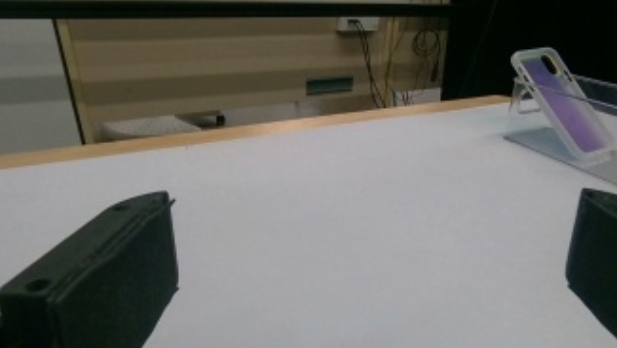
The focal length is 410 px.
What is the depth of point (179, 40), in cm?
133.7
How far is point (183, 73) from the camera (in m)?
1.390
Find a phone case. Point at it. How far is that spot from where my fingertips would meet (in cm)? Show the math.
Where the fingertips would meet: pixel (364, 204), depth ≈ 11.2 cm
Phone case: pixel (543, 71), depth ≈ 48.8 cm
Ahead = object depth − fingertip depth = 48.8 − 11.2 = 37.6 cm
Right of the fingertips ≈ 25.1 cm
Down from the fingertips ≈ -13.6 cm
Total distance = √(ahead² + right² + down²) = √(37.6² + 25.1² + (-13.6)²) = 47.2 cm
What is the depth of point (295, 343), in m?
0.210
